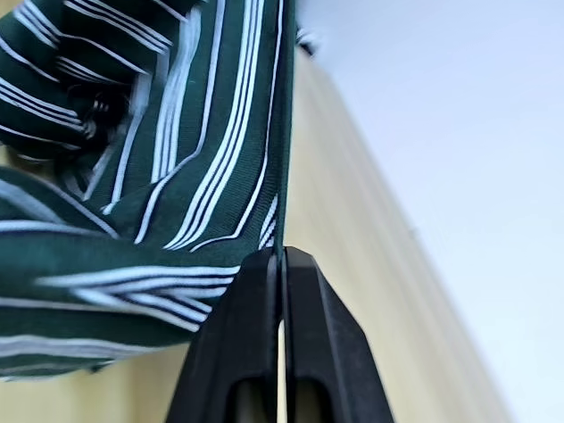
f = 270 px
Depth comparison between the spot at pixel (551, 252) and the spot at pixel (472, 267): which is farther?

The spot at pixel (472, 267)

Depth comparison between the spot at pixel (14, 343) and the spot at pixel (140, 76): which is farther?

The spot at pixel (140, 76)

Depth comparison between the spot at pixel (530, 241) and the spot at pixel (13, 355): which is farther?

The spot at pixel (530, 241)

Estimate how far the spot at pixel (472, 267) lies from the spot at pixel (530, 241) in the physical scene.

11.9cm

Find the distance between the spot at pixel (525, 371) and the spot at pixel (140, 76).

77.8cm

Estimate the distance that separates the spot at pixel (551, 252) and the spot at pixel (13, 355).

75.8cm

Does the spot at pixel (525, 371) fall at a range of less than 100cm from the camera? (yes/no)

Yes

